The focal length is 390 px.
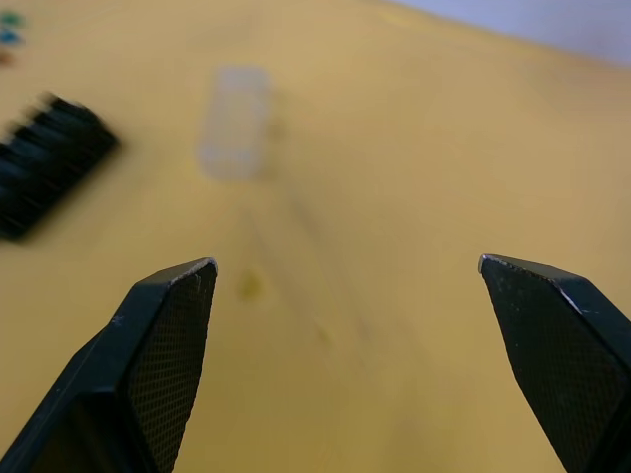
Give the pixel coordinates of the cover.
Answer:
[235, 121]

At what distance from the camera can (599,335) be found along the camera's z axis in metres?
0.062

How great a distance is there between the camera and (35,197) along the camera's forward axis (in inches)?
8.79

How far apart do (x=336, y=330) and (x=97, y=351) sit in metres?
0.135

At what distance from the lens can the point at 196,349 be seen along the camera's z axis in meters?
0.086

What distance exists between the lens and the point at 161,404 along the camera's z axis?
6.6cm

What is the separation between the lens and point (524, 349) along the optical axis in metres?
0.083

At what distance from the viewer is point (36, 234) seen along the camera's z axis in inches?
8.54

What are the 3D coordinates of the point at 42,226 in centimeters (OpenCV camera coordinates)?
(-15.5, -0.6, 22.0)

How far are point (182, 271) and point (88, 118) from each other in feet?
0.711

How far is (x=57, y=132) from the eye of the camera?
23.8 cm

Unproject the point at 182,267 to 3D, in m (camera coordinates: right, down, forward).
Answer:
(-0.030, 0.007, 0.089)

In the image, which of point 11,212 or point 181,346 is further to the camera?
point 11,212

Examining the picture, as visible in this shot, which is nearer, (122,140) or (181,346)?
(181,346)

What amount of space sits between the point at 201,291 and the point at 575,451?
7.9 cm

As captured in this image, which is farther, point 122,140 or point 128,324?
point 122,140

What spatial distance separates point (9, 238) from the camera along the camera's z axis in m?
0.214

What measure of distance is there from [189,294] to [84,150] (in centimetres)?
21.0
